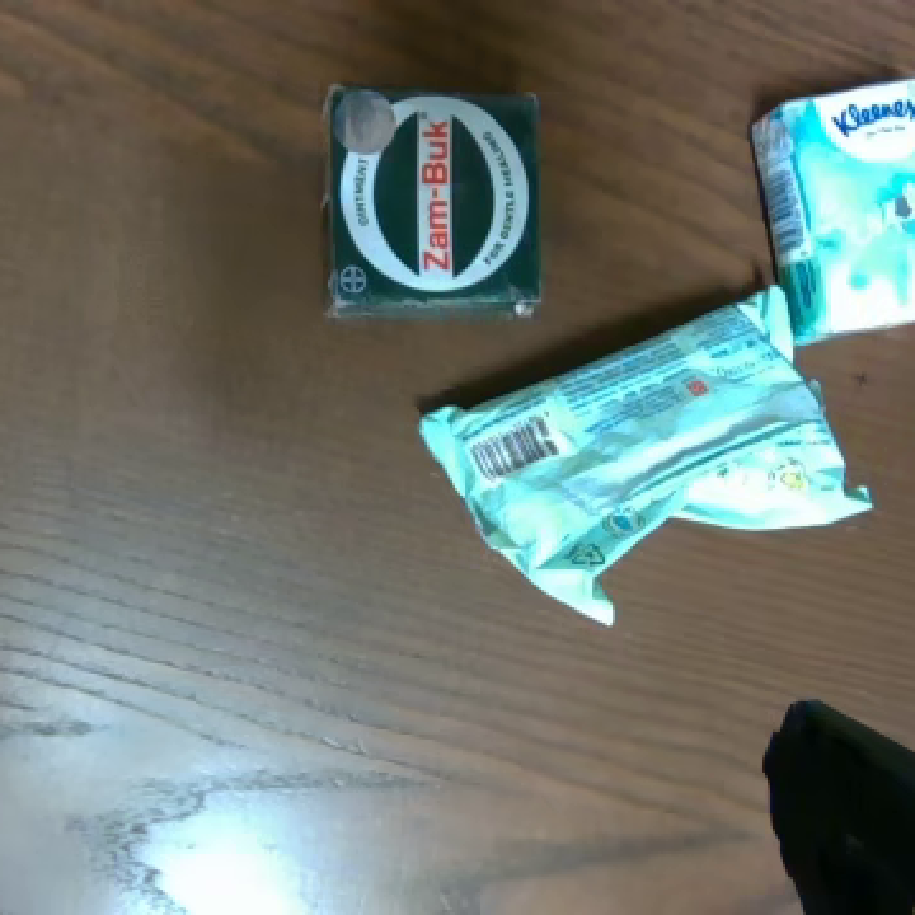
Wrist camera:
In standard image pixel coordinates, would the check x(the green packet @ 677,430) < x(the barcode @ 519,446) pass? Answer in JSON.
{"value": "no"}
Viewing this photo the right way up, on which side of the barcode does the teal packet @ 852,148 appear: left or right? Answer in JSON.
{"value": "right"}
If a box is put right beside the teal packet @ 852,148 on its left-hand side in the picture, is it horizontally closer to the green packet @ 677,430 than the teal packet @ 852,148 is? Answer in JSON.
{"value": "yes"}
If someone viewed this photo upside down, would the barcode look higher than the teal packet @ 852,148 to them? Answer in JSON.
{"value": "yes"}
